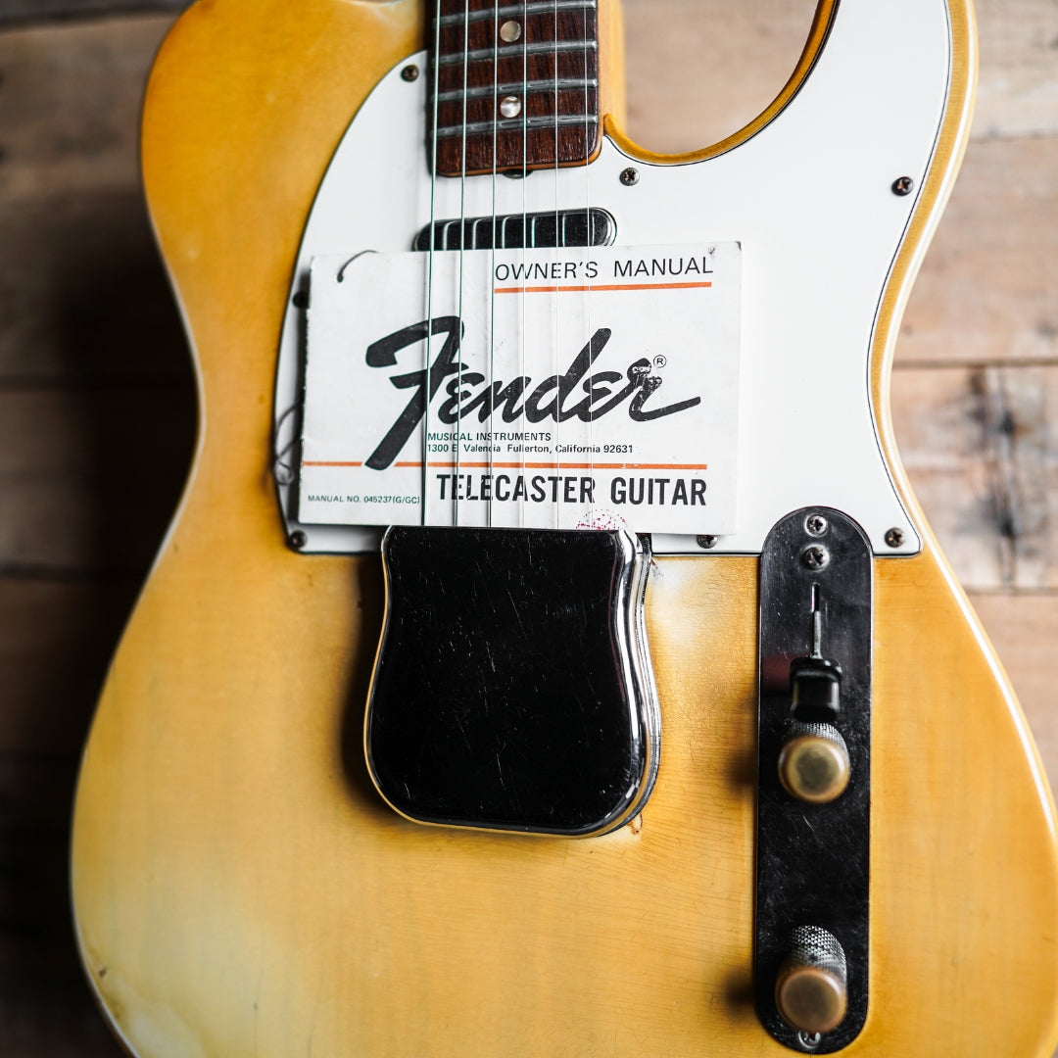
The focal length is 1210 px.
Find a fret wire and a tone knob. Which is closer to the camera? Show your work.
Fret wire: pixel (519, 88), depth ≈ 39.6 cm
Tone knob: pixel (812, 982), depth ≈ 33.5 cm
Comparison: 33.5 < 39.6
Closer to the camera: tone knob
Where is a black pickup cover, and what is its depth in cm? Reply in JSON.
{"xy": [513, 680], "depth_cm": 36.4}
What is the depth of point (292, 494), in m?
0.40
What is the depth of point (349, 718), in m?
0.39
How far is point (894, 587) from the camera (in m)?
0.35
